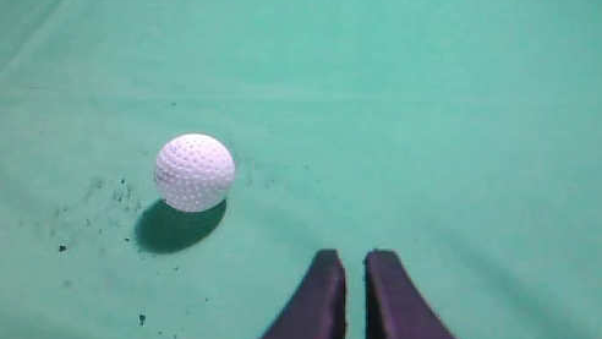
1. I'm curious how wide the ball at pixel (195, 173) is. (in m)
Approximately 0.039 meters.
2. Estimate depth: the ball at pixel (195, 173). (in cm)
29.5 centimeters or so.
